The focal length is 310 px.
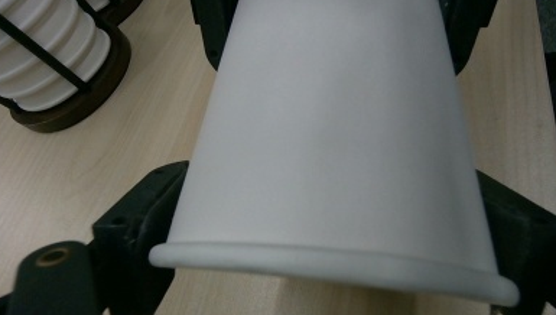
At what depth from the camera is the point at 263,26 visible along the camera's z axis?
0.239 feet

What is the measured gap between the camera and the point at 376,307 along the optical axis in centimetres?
12.0

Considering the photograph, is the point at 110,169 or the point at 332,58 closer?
the point at 332,58

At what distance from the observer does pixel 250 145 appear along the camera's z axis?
0.060 metres

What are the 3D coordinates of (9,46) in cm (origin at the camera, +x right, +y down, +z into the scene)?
(-16.1, -6.6, 18.9)

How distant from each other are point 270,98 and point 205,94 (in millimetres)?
154

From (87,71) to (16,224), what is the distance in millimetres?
112

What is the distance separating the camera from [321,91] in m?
0.060

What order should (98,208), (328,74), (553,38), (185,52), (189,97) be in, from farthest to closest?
(553,38) > (185,52) > (189,97) > (98,208) > (328,74)

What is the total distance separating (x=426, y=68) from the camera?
66 mm

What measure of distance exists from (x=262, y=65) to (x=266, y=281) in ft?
0.337

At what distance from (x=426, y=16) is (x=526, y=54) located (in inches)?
4.57

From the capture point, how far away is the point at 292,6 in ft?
0.232

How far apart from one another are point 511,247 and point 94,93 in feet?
0.830

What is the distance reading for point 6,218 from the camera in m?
0.212

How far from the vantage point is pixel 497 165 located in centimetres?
13.0

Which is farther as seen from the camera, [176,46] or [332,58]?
[176,46]

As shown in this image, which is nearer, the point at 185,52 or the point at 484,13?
the point at 484,13

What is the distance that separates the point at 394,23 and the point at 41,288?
0.279 ft

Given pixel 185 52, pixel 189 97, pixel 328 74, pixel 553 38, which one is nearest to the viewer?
pixel 328 74

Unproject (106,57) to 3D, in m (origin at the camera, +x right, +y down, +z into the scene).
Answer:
(-0.130, -0.076, 0.237)

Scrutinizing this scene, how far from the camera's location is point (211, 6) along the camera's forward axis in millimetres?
101

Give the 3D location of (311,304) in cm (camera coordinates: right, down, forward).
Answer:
(1.4, 6.0, 12.8)
